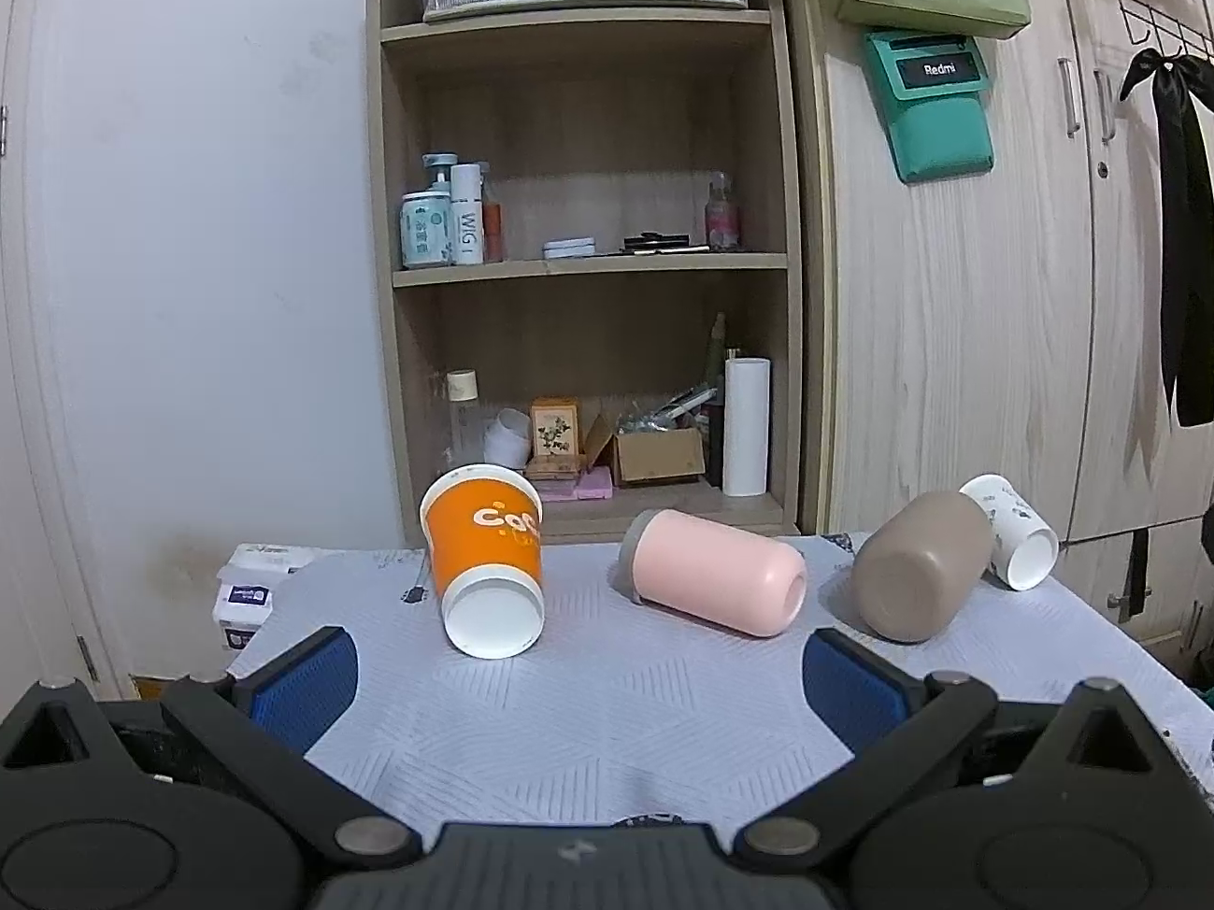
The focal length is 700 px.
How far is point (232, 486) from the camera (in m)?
1.180
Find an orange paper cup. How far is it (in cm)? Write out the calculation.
Position in the image: (482, 512)
Opposite edges: (431, 562), (540, 560)
Span in pixels = sqrt((540 - 431)^2 + (562 - 560)^2) = 109 px
Real span: about 6.7 cm
Distance = focal length * real span / span in pixels = 700 * 6.7 / 109 = 43.0 cm
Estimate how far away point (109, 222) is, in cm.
102.5
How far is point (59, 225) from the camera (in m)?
1.012
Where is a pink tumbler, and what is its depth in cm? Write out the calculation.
Position in the image: (711, 571)
Opposite edges: (621, 545), (803, 599)
Span in pixels = sqrt((803 - 621)^2 + (599 - 545)^2) = 190 px
Real span: about 11.9 cm
Distance = focal length * real span / span in pixels = 700 * 11.9 / 190 = 43.8 cm
